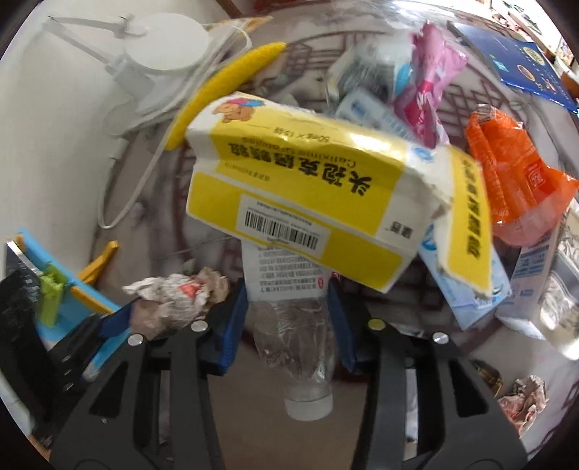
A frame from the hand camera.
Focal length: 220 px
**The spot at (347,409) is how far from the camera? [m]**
0.127 m, roughly.

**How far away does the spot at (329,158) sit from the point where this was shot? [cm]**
Around 8.2 cm.

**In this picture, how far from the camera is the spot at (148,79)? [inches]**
The camera is 11.0 in from the spot at (148,79).

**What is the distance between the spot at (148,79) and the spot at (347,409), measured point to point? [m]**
Somewhere around 0.534 m.

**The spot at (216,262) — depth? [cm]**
Its depth is about 19.8 cm.

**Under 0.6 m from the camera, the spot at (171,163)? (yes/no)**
Yes

